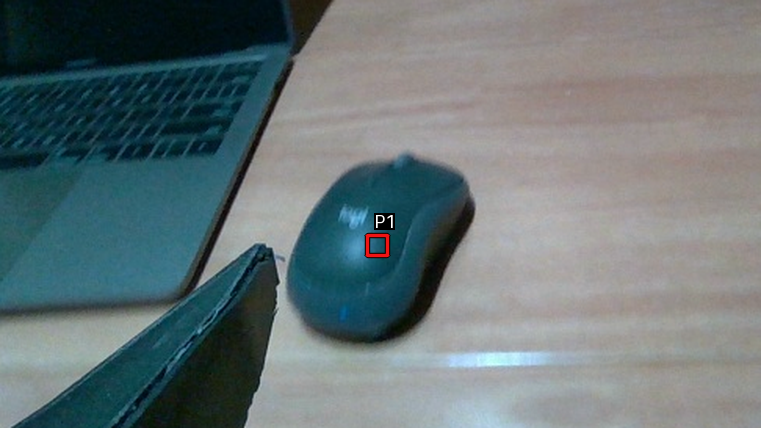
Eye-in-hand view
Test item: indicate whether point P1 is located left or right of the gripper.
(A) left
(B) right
A
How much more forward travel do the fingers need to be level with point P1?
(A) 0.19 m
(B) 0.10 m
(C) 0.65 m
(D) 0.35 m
B
